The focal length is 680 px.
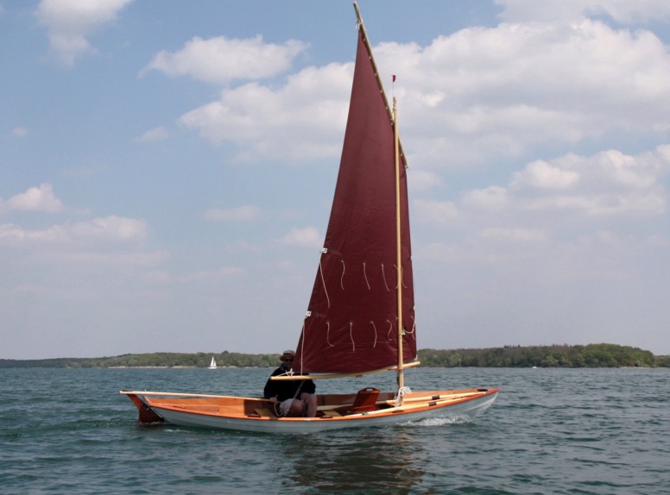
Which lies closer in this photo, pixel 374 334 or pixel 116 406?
pixel 374 334

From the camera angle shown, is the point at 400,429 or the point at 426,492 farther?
the point at 400,429

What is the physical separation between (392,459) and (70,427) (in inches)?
489

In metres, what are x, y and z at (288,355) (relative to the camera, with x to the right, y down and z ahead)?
(-1.47, 3.45, 21.47)

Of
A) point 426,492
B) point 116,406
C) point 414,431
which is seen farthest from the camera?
point 116,406

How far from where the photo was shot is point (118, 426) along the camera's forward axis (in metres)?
22.9

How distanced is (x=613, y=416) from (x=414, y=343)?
10.5 meters

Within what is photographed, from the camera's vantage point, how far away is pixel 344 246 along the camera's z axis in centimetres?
2110

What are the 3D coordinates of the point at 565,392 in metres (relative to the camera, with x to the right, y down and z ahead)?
(14.77, 9.35, 43.54)

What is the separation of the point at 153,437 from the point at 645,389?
3835 centimetres

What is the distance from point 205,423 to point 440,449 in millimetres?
7439

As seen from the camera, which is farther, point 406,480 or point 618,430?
point 618,430

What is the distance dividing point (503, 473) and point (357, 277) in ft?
26.4

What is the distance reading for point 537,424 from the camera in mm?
24288

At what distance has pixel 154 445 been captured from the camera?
18.6m

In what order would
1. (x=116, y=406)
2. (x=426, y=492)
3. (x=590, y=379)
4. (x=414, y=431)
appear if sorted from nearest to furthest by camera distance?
1. (x=426, y=492)
2. (x=414, y=431)
3. (x=116, y=406)
4. (x=590, y=379)

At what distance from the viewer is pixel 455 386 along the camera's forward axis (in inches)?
1881

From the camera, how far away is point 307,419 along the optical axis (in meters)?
19.6

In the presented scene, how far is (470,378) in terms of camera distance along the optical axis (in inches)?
2655

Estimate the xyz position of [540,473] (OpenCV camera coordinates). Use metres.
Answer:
(4.57, 5.03, 15.09)

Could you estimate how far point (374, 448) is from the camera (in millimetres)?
17624

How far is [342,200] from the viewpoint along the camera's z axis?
2106 cm

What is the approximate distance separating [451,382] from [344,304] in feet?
124
